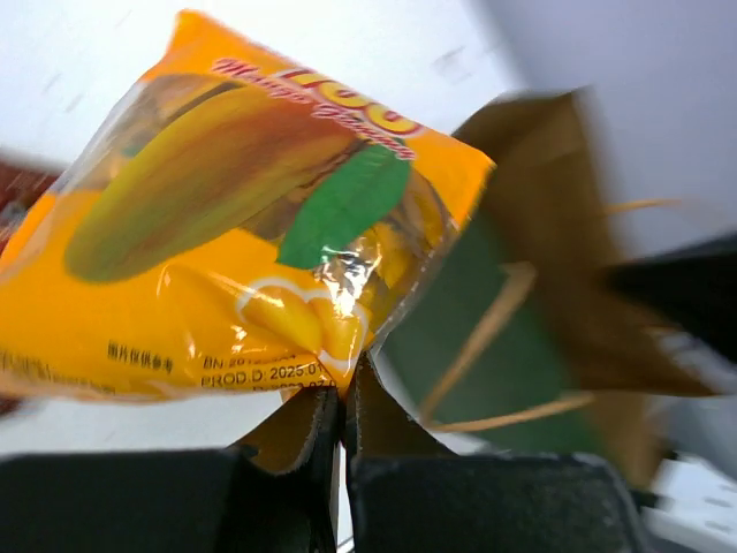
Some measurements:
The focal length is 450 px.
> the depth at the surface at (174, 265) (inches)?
4.3 in.
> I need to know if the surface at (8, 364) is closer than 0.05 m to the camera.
No.
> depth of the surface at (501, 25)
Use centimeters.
65.6 cm.
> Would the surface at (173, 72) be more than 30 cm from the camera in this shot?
No.
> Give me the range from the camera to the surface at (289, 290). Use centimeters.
11.1 cm.
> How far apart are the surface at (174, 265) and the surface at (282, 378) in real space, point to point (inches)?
1.5 in.
